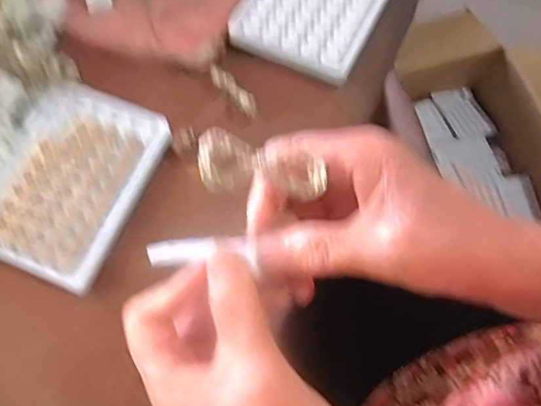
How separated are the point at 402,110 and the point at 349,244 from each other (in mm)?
687

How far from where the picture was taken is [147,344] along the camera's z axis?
0.217m

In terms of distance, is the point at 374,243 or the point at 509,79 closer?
the point at 374,243

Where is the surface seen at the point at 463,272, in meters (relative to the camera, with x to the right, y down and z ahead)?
(0.079, 0.029, 0.218)

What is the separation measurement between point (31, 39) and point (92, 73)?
0.170 feet

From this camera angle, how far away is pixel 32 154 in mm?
356

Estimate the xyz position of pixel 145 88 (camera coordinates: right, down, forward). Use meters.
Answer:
(-0.096, -0.087, 0.403)

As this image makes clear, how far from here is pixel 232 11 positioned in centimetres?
39.6

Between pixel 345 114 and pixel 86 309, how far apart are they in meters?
0.225

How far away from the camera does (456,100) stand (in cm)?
115.4

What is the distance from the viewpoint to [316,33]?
0.396 metres

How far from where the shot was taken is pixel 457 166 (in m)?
1.071

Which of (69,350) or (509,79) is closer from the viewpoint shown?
(69,350)

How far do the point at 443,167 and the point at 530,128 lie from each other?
189 millimetres

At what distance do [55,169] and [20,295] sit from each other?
3.41 inches

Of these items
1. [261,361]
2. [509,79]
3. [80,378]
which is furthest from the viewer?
[509,79]

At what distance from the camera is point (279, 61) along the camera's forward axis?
1.299 feet

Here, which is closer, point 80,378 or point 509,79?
point 80,378

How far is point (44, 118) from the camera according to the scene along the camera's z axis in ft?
1.230

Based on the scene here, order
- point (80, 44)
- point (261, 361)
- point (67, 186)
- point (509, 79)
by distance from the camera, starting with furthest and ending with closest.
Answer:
point (509, 79)
point (80, 44)
point (67, 186)
point (261, 361)

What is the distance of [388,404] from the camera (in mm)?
420

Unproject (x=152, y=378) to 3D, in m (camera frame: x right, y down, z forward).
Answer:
(-0.048, 0.072, 0.212)

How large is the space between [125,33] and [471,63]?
90.4 cm
